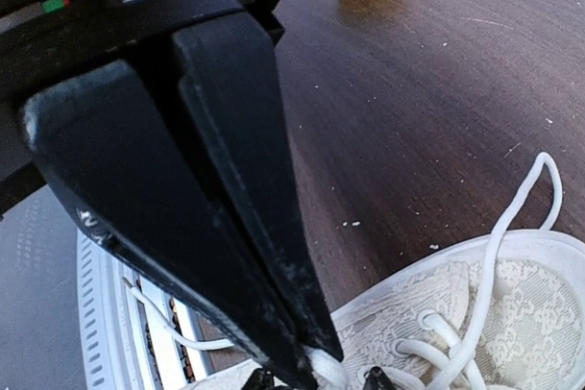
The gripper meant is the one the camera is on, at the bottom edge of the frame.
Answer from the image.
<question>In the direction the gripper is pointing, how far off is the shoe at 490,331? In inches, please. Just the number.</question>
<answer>0.9</answer>
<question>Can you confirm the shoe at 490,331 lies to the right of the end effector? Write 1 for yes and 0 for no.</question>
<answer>1</answer>
